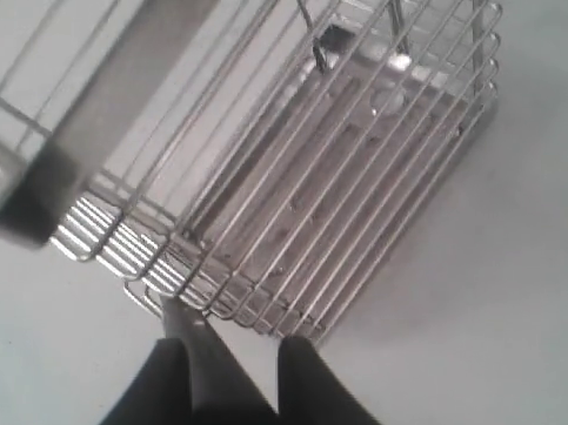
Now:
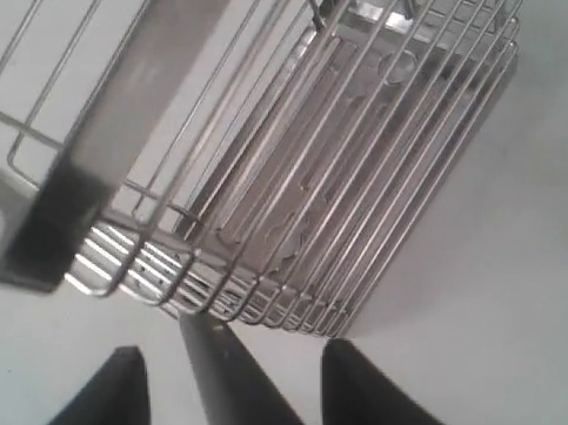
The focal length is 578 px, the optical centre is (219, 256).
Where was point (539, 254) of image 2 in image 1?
[532, 294]
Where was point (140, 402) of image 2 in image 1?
on the gripper
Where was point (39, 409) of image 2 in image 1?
[40, 383]
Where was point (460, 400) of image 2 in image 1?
[441, 424]
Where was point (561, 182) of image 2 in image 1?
[562, 228]
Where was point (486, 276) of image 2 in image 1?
[480, 309]
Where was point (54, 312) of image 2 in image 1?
[61, 291]
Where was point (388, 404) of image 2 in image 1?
on the gripper
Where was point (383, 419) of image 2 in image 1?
on the gripper
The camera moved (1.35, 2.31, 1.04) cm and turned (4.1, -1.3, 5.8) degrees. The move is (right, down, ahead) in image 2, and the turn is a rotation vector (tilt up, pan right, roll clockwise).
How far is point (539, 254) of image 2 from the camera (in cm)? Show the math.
Same point in image 1: (532, 294)
Lens distortion: small
With the camera's turn undone = (532, 294) rotated by (-4.1, 1.3, -5.8) degrees = (555, 303)
Parallax in y = 303 - 254 = 49 px
Pixels from centre = 303 - 256 = 47 px
Depth = (focal length * move down - pixels from centre * move ahead) / parallax = (578 * 2.31 - 47 * 1.04) / 49 = (1335.18 - 48.88) / 49 = 1286.3 / 49 = 26.3 cm
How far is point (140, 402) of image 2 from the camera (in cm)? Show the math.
Same point in image 1: it moves with the camera, so can't triangulate
Depth by eye: about 11.0 cm
